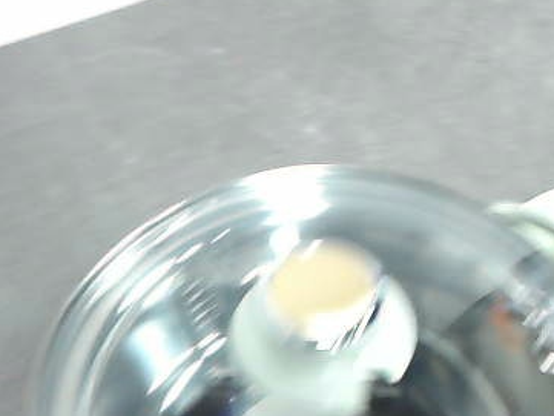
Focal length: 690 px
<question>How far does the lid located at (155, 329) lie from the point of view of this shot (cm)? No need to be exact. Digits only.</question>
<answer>34</answer>
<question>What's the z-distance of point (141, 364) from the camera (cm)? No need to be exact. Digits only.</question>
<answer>33</answer>
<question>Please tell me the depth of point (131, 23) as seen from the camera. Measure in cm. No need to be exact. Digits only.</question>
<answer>74</answer>
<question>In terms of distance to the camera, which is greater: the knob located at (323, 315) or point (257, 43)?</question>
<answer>point (257, 43)</answer>
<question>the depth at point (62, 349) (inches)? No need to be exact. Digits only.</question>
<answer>12</answer>
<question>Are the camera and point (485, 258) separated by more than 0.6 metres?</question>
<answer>nope</answer>
